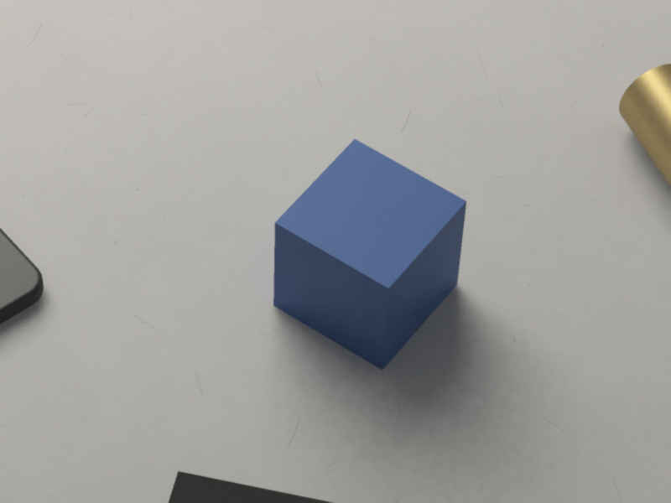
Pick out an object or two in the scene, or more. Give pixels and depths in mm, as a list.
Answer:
- cube [367,253]: 921 mm

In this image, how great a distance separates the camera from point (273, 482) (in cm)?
91.9

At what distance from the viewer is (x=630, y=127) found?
1.017 meters

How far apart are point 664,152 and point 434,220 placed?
11.7cm

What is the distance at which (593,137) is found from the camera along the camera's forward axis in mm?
1029

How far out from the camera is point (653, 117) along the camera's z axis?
1001 mm

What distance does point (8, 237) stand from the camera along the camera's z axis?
978 mm

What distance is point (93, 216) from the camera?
0.995 meters

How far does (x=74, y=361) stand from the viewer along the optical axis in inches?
37.43

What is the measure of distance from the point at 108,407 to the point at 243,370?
0.177 feet

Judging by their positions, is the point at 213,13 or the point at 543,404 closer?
the point at 543,404

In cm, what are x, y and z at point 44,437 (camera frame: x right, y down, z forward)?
(-10.9, 7.0, 92.9)

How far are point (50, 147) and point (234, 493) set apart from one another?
0.719 feet

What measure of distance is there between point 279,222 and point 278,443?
0.273 feet

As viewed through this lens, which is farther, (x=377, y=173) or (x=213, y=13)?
(x=213, y=13)

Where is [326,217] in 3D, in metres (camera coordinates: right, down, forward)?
(-0.003, -0.013, 0.931)

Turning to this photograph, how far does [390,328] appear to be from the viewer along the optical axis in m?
0.936

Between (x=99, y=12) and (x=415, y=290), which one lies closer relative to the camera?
(x=415, y=290)
